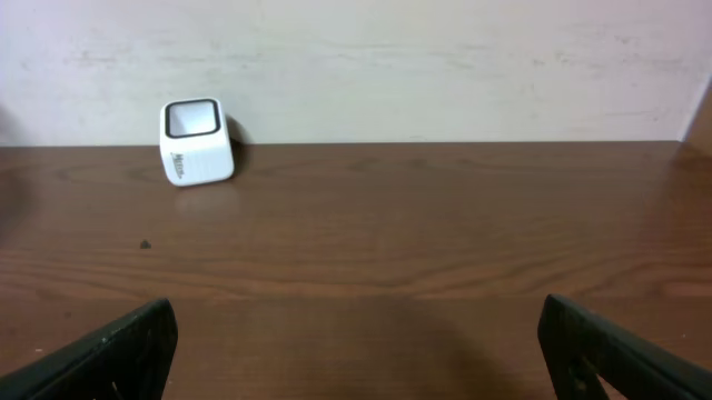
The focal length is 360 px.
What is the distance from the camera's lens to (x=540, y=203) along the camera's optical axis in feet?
1.452

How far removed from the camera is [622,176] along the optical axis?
503 mm

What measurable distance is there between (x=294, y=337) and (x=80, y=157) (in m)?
0.531

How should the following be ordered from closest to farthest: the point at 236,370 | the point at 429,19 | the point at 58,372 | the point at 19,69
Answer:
the point at 58,372, the point at 236,370, the point at 429,19, the point at 19,69

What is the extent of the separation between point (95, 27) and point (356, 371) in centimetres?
60.4

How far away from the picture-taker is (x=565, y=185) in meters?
0.482

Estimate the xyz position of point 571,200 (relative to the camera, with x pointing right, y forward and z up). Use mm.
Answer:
(274, 449, -3)

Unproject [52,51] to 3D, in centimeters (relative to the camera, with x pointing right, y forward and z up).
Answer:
(-46.0, 54.8, 22.5)

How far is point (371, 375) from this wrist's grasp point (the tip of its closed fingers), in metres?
0.185

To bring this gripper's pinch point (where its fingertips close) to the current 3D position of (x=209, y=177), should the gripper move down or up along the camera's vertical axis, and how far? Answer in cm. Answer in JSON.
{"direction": "up", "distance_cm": 6.4}

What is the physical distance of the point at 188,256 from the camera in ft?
1.215

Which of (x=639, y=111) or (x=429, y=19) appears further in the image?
(x=639, y=111)

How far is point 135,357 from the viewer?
7.5cm

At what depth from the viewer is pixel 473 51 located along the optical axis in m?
0.542

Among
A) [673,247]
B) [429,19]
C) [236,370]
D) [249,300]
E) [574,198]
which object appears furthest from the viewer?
[429,19]

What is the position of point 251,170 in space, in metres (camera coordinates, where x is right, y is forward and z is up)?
(-0.149, 0.533, 0.041)

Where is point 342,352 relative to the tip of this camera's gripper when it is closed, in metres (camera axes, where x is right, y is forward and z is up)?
(-0.008, 0.177, -0.082)

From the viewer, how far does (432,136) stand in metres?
0.610

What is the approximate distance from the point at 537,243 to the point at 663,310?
0.112 meters

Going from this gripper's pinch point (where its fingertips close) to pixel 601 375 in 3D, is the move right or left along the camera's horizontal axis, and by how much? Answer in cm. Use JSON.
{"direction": "right", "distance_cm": 5.1}

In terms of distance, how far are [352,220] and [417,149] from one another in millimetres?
224

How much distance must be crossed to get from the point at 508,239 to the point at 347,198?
195 millimetres

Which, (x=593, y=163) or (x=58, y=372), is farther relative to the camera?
(x=593, y=163)

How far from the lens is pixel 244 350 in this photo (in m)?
0.274

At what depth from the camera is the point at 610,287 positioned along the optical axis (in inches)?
12.73

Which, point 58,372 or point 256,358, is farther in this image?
point 256,358

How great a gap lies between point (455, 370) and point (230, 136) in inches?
20.07
